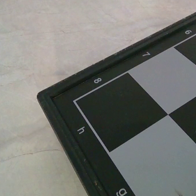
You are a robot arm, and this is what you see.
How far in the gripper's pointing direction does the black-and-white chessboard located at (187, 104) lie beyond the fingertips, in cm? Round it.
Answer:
around 5 cm
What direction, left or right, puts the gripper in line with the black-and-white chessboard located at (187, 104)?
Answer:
right
